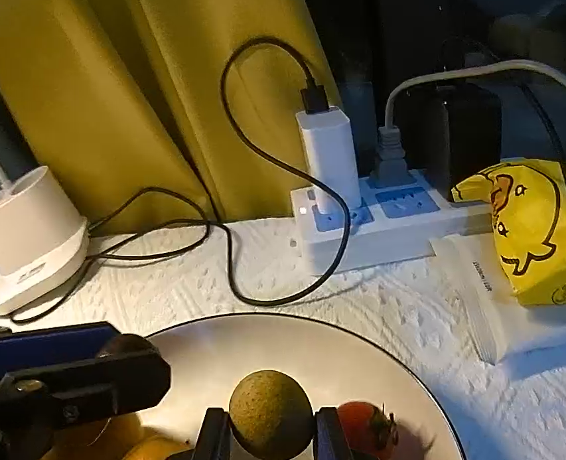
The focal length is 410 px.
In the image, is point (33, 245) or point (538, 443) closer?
point (538, 443)

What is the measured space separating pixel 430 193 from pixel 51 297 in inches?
11.20

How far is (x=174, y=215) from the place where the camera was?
0.341m

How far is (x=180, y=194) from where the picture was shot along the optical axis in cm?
33.0

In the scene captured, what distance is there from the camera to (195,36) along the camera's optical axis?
0.785 ft

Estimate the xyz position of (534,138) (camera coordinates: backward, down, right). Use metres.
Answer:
(-0.344, -0.102, 0.245)

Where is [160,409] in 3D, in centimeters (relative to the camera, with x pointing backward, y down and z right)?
(-16.7, 8.0, -5.6)

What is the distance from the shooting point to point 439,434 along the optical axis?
117 mm

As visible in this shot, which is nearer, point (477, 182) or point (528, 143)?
point (477, 182)

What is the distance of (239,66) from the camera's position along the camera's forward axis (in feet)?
0.800

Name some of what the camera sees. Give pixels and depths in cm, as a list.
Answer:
- white power strip (381,217): 23.8 cm
- round greenish-brown fruit (271,424): 10.2 cm
- plate (275,336): 17.3 cm

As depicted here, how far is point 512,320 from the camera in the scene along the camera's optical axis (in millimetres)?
161

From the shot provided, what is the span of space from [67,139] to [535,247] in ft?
1.069

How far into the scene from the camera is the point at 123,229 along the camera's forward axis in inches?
13.60

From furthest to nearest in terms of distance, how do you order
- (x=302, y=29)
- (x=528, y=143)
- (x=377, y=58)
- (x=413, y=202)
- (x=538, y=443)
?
(x=528, y=143) → (x=377, y=58) → (x=413, y=202) → (x=302, y=29) → (x=538, y=443)

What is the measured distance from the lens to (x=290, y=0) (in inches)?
8.21

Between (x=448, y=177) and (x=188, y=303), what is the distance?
0.175 meters

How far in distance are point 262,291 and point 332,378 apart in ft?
0.309
